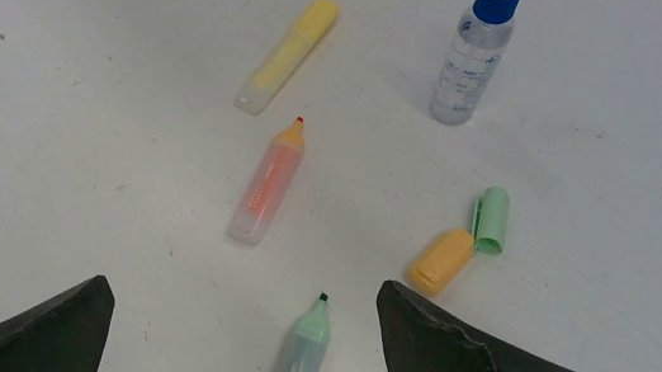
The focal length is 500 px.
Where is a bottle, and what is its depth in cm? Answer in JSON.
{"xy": [485, 29], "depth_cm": 28.6}
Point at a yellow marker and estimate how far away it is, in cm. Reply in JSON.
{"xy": [318, 17], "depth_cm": 39.1}
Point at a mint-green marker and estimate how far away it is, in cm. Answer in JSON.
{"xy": [305, 351], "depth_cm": 29.1}
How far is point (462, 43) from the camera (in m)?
0.303
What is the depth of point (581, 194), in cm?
33.2
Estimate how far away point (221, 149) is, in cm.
36.6
